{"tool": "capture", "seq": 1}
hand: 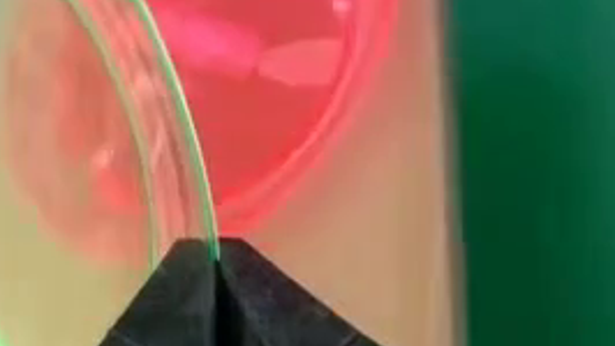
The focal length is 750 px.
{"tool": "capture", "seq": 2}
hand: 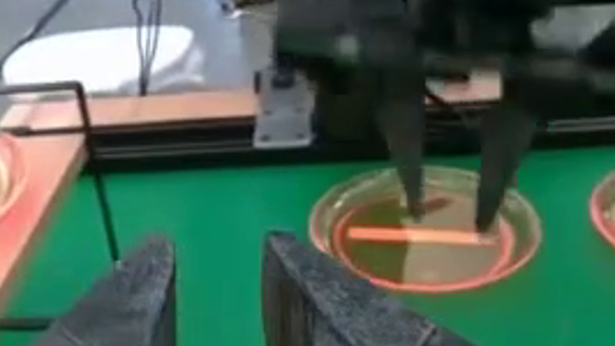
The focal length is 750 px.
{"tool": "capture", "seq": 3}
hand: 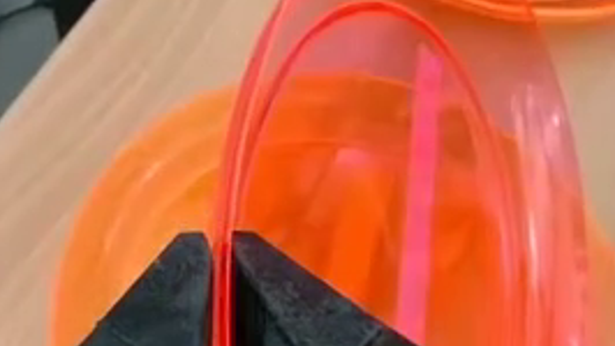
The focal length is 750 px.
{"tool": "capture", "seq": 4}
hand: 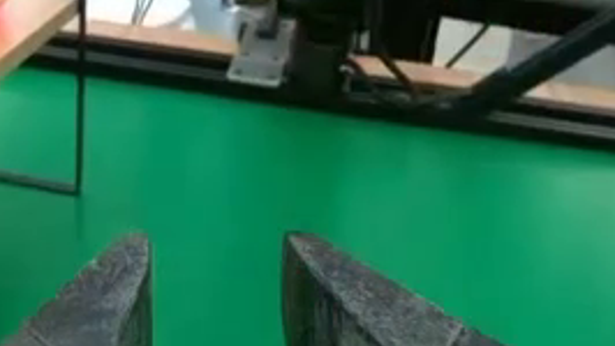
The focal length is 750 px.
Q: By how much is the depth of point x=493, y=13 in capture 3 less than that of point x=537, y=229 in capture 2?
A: 32.0 cm
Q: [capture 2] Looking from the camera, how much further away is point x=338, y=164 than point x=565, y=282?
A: 15.0 cm
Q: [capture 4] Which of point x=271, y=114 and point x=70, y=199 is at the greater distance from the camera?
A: Point x=271, y=114
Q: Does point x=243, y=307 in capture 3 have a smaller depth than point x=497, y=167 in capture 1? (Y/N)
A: Y
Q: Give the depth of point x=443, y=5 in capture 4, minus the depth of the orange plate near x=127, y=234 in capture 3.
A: 82.5 cm
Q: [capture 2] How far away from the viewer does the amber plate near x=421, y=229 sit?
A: 58.4 cm
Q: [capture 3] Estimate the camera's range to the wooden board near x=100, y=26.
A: 24.7 cm
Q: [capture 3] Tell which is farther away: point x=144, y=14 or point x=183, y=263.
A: Point x=144, y=14
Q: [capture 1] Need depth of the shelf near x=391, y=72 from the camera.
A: 20.3 cm
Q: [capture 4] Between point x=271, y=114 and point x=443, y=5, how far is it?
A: 42.6 cm
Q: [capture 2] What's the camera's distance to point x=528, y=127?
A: 36.5 cm
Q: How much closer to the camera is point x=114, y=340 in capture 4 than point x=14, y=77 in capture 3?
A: 136.1 cm
